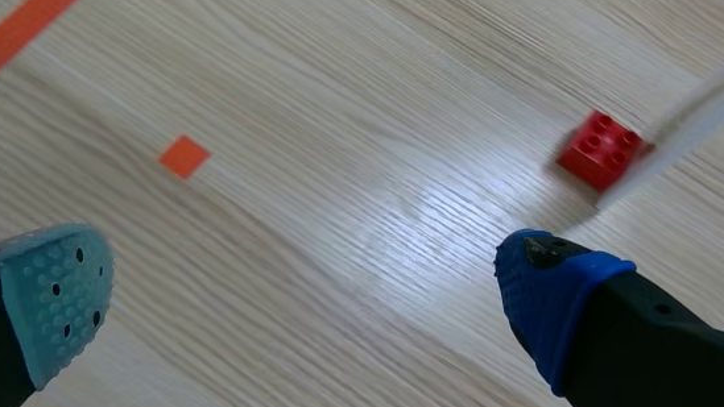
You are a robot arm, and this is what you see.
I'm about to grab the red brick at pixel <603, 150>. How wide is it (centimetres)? 3.5 centimetres
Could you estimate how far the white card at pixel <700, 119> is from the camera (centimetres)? 23.4 centimetres
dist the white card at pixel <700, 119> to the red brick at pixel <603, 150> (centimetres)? 6.7 centimetres
